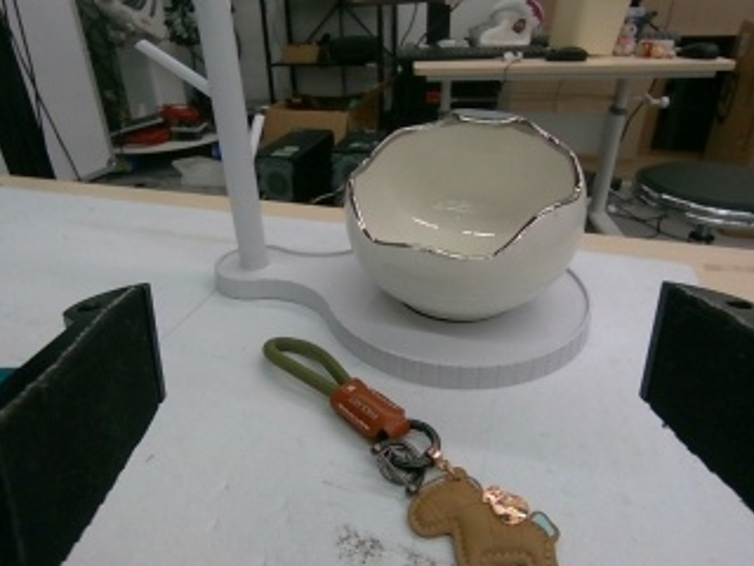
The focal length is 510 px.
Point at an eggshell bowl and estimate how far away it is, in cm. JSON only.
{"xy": [465, 192], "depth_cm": 34.4}
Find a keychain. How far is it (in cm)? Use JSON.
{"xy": [503, 534], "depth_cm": 19.6}
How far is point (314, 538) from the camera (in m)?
0.202
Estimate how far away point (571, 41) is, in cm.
143.4
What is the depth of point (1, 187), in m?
0.609
